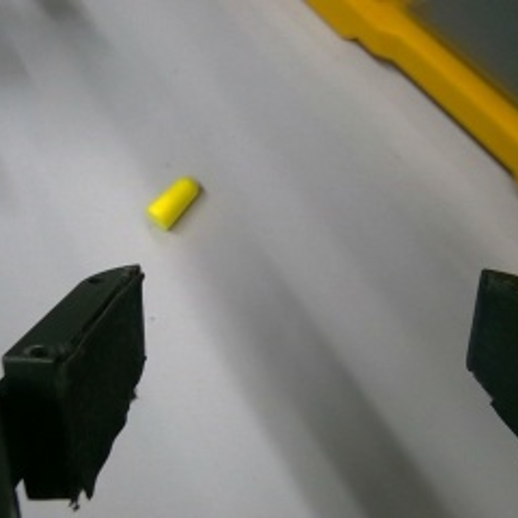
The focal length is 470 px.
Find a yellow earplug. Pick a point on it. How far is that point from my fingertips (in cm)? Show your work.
Where the fingertips would meet: at (297, 286), depth: about 11.2 cm
Yellow earplug: at (171, 206), depth: about 19.9 cm
Forward = object depth - fingertip depth = 19.9 - 11.2 = 8.7 cm
Right of the fingertips: about -4.7 cm
Down from the fingertips: about -2.9 cm
Distance = sqrt(forward^2 + right^2 + down^2) = sqrt(8.7^2 + (-4.7)^2 + (-2.9)^2) = 10.3 cm
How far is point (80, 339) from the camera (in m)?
0.070
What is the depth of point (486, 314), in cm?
9.3
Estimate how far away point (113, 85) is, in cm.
24.6
